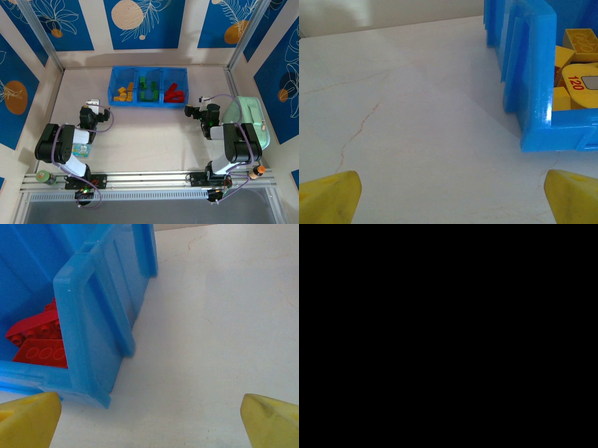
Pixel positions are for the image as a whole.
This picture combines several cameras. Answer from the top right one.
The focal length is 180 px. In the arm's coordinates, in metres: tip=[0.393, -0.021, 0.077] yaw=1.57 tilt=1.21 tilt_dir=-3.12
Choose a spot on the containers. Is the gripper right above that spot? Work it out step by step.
Containers: at (535, 93)
Going straight down, the gripper lands at: (457, 214)
Offset right in the image ≈ 0.053 m
Offset up in the image ≈ 0.047 m
Image right, in the arm's axes = (cos(yaw), sin(yaw)) = (cos(1.57), sin(1.57)) = (0.001, 1.000)
Image up, in the arm's axes = (-sin(yaw), cos(yaw)) = (-1.000, 0.001)
Move = offset right × image right + offset up × image up = 0.053 × (0.001, 1.000) + 0.047 × (-1.000, 0.001) = (-0.047, 0.053) m
Target = tip + move = (0.393, -0.021) + (-0.047, 0.053) = (0.346, 0.032) m
Distance to move = √((-0.047)² + 0.053²) = 0.071 m
Lined up (within 0.02 m)? 0.071 ≥ 0.02, so no
